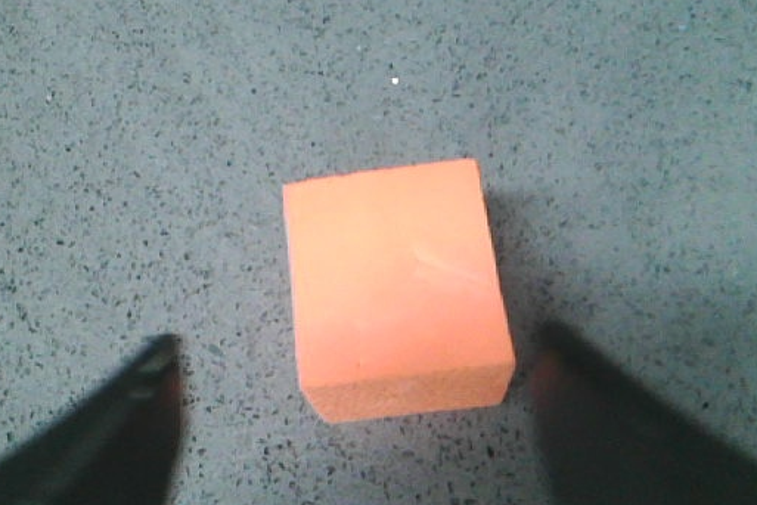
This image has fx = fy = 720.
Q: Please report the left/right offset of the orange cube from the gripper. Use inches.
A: 0.4 in to the right
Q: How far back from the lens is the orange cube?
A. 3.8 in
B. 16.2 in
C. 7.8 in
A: C.
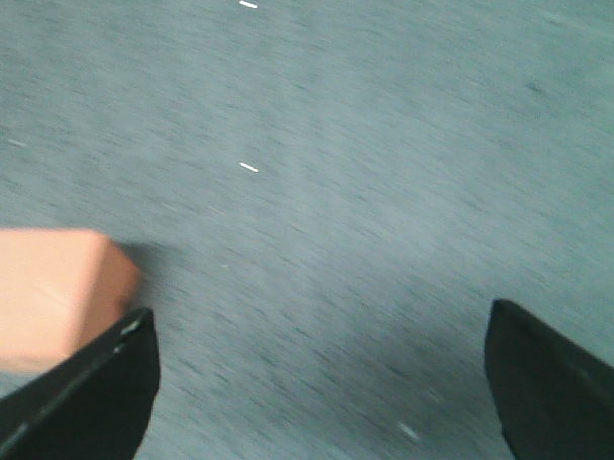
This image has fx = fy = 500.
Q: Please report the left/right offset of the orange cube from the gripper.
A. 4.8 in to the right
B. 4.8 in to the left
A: B.
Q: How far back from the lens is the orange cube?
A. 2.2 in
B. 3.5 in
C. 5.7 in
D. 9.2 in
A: D.
